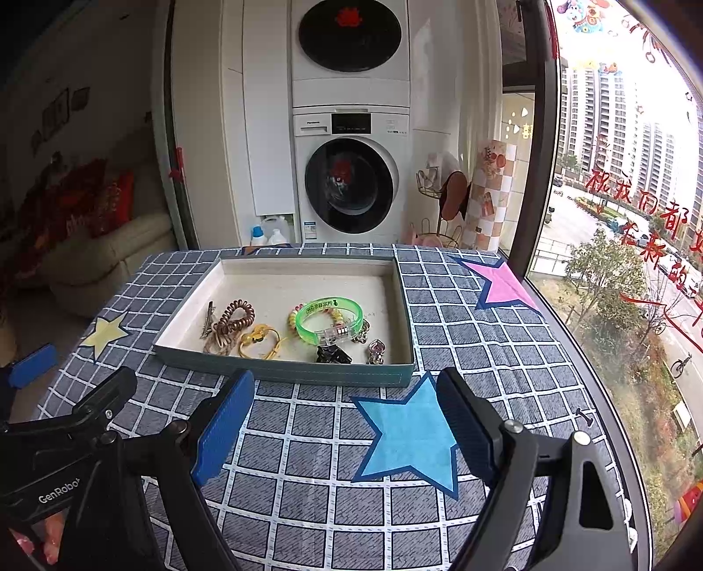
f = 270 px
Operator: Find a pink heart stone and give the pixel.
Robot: This image doesn't seem to have a pink heart stone in it.
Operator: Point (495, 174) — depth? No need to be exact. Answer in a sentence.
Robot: It's 32 inches away.
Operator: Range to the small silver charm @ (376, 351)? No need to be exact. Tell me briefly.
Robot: Depth: 11 inches.
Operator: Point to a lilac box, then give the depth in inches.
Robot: I don't see any lilac box in this image.
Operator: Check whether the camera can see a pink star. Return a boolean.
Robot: True
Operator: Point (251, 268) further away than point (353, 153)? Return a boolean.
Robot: False
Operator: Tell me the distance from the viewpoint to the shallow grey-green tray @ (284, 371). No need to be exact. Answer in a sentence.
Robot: It's 10 inches away.
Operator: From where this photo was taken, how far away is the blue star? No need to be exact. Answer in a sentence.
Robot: The camera is 8 inches from the blue star.
